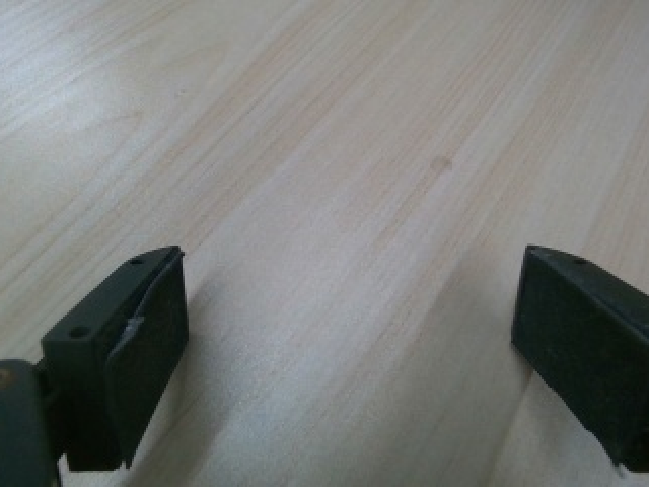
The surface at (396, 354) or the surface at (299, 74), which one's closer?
surface at (396, 354)
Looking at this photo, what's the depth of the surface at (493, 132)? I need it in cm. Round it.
14
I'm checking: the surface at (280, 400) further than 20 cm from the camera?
no
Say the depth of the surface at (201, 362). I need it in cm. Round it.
10
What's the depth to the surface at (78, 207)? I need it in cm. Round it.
12
